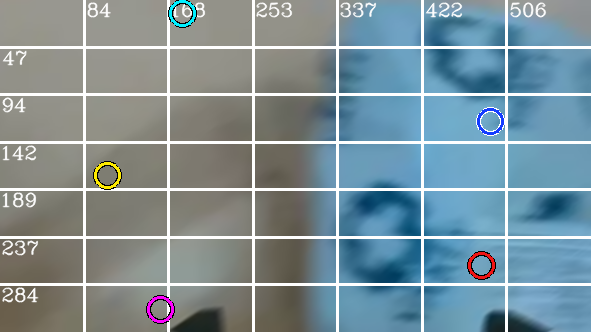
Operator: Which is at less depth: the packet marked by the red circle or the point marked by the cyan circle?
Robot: The packet marked by the red circle
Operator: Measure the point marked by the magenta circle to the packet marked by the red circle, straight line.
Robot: 8.3 centimetres
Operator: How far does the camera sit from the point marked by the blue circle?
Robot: 14.7 centimetres
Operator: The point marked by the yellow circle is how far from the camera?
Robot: 15.5 centimetres
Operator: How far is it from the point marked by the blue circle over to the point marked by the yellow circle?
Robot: 9.8 centimetres
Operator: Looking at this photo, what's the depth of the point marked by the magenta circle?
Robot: 15.5 centimetres
